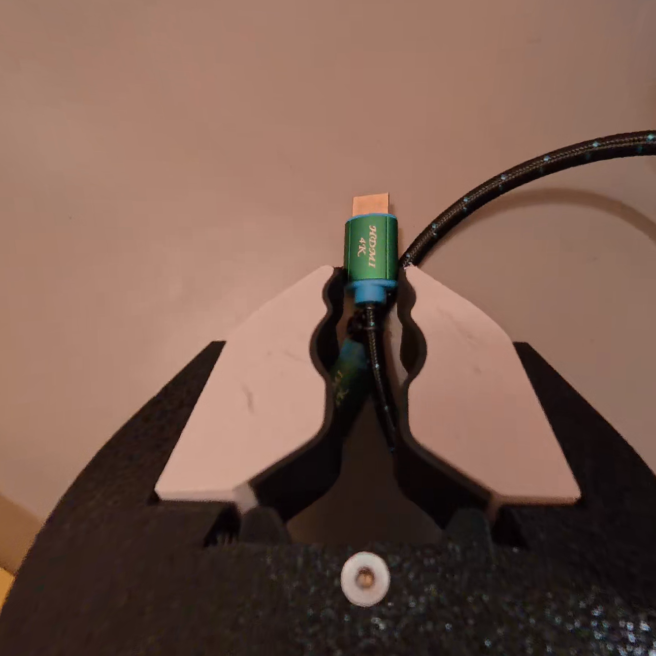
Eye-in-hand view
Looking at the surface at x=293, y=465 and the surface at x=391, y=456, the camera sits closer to the surface at x=293, y=465.
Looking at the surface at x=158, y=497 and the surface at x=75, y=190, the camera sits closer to the surface at x=158, y=497.
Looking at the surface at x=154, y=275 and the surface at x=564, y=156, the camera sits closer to the surface at x=564, y=156.
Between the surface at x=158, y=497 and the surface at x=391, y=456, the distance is 3.8 in.
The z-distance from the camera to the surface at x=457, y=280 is 5.8 in.
